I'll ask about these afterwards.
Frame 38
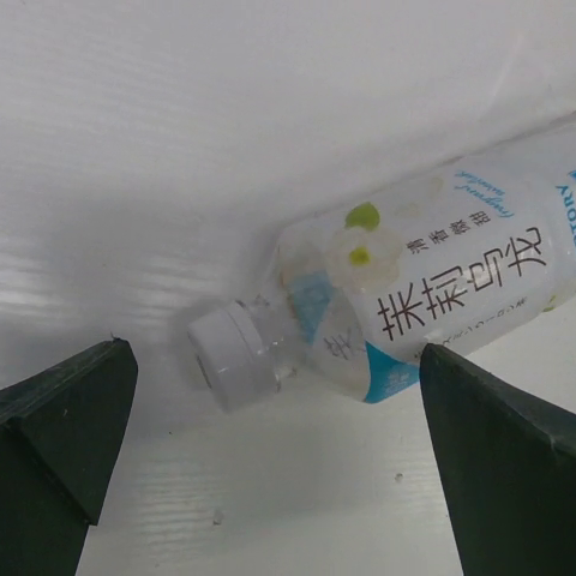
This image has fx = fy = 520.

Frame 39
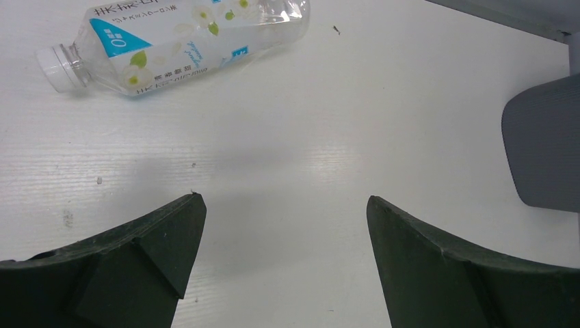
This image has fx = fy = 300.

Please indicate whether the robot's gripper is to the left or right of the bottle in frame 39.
right
